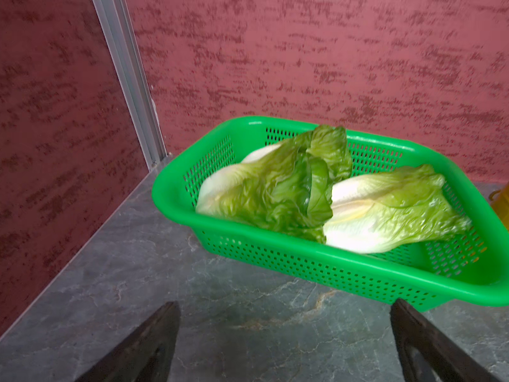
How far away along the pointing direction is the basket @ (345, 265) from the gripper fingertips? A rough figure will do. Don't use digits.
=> Three inches.
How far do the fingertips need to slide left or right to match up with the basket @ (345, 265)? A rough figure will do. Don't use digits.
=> Two inches right.
